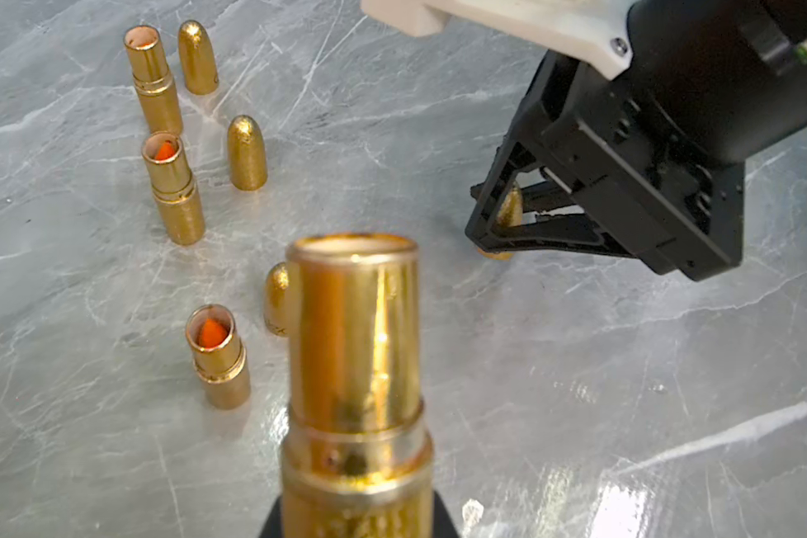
Where is the loose cap at 247,153 left-right relative to the gripper fingers, and how far? No need to be exact.
2 inches left

the lipstick at 353,405 less than 2.8 inches from the end effector fingertips
yes

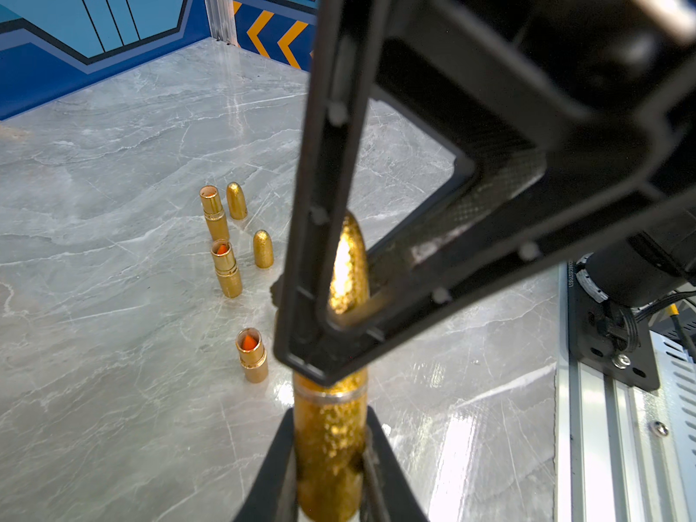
the glittery gold lipstick at 329,447 less than 2 inches from the end effector fingertips
yes

